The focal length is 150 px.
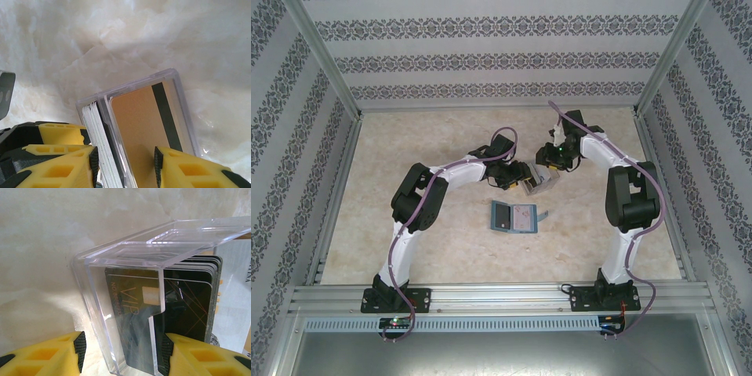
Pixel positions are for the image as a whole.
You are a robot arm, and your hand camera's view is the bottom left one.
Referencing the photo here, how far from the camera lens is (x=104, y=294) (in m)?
0.100

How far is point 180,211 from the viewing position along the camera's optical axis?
130 mm

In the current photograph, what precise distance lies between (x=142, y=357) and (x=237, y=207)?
0.230 meters

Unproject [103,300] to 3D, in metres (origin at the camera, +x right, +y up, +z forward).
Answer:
(-0.013, -0.011, 0.101)

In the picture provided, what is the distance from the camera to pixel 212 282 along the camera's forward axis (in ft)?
0.223

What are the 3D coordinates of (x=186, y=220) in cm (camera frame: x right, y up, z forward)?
(5.8, 5.7, 13.9)

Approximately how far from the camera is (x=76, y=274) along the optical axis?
88mm

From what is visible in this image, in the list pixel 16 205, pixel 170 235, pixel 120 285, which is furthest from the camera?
pixel 170 235

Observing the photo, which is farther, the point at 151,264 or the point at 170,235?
the point at 170,235

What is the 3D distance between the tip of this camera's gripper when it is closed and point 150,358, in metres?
0.021

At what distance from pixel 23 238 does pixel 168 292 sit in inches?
2.80

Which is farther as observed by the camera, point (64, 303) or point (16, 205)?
point (64, 303)

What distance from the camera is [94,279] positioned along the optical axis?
9.4 centimetres

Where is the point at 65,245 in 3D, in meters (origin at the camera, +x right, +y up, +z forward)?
(-0.030, 0.019, 0.079)

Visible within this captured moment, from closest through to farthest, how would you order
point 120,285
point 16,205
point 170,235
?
point 16,205 < point 120,285 < point 170,235

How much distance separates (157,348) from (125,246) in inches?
2.64

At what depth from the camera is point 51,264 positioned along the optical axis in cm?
7.8

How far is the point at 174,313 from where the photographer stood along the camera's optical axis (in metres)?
0.080

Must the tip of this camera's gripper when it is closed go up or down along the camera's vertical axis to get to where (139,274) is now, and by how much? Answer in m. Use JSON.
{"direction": "up", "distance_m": 0.038}

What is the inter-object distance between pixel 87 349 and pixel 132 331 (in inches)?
1.51

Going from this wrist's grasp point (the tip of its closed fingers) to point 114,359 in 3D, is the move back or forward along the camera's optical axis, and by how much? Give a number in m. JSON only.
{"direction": "forward", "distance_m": 0.031}

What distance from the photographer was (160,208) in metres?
0.114

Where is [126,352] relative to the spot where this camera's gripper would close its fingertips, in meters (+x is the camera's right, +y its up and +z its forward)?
(0.002, -0.016, 0.017)

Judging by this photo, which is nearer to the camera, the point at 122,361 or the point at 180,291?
the point at 180,291

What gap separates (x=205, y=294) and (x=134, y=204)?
7.0cm

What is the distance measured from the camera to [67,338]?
0.264 ft
